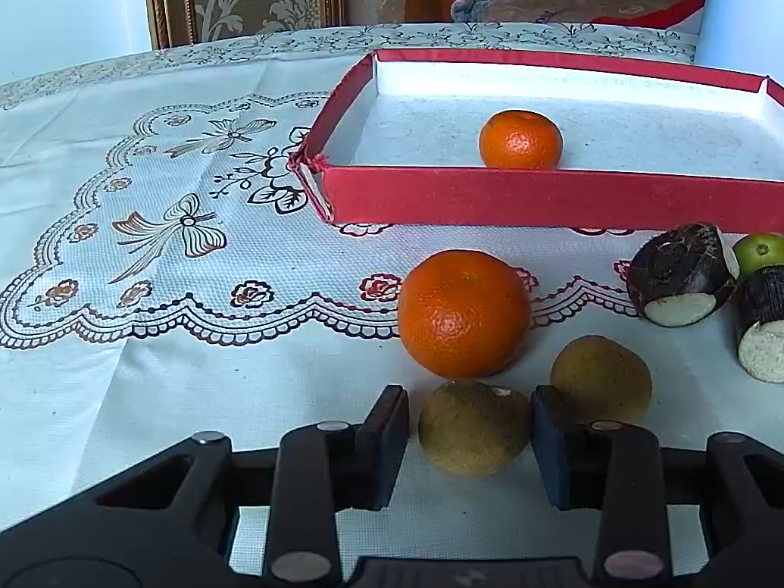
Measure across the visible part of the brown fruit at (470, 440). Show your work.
Physical size ~ 2.6 cm
Edge pixels: (462, 477), (483, 383)
Size in the image = sqrt((483 - 462)**2 + (477 - 383)**2) = 96 px
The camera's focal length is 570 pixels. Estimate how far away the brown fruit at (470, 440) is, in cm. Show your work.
Depth = focal length * physical size / size in the image = 570 * 2.6 / 96 = 15.4 cm
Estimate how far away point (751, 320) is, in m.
0.179
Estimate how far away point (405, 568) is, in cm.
5.9
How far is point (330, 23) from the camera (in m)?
1.054
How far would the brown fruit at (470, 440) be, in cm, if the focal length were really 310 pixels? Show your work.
Depth = focal length * physical size / size in the image = 310 * 2.6 / 96 = 8.4 cm
